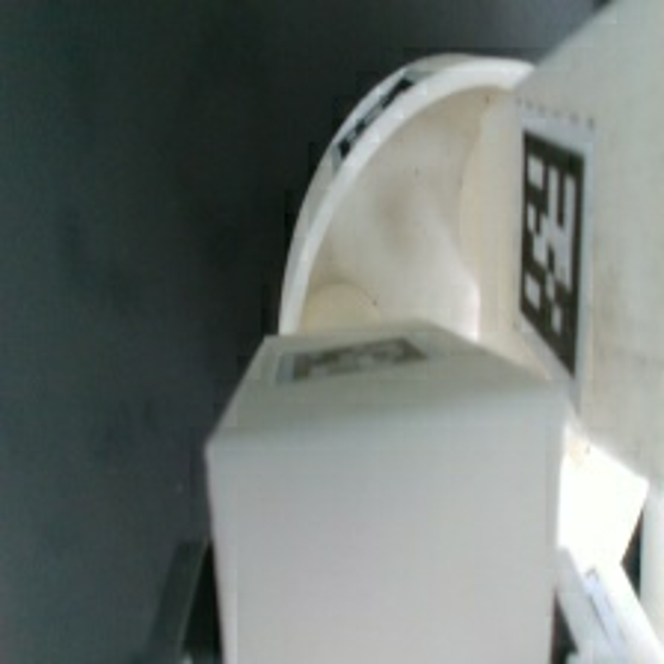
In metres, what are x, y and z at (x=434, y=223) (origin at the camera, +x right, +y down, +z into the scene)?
(0.029, -0.017, 0.140)

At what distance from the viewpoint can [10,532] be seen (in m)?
0.151

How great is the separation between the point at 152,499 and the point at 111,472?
0.013 metres

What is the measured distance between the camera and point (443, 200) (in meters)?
0.139

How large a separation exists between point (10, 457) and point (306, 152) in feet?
0.351

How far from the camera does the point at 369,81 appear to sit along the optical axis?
0.431 ft

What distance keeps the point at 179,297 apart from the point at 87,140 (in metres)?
0.034

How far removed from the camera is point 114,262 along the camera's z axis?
137 millimetres

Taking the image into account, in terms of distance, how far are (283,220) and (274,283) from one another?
1.1cm

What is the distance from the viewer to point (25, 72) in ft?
0.411

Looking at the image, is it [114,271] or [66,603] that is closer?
[114,271]

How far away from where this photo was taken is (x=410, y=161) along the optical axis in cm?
13.6

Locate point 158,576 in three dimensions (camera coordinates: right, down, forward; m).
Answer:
(-0.060, 0.047, 0.158)

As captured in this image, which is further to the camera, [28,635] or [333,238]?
[28,635]

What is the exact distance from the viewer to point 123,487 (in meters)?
0.151

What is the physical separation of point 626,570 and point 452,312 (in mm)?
85

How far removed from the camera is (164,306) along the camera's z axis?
140mm

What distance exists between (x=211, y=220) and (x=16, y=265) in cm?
5.6

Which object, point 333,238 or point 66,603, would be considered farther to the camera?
point 66,603

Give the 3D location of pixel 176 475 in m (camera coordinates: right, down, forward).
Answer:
(-0.052, 0.027, 0.151)

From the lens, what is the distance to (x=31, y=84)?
0.414 feet
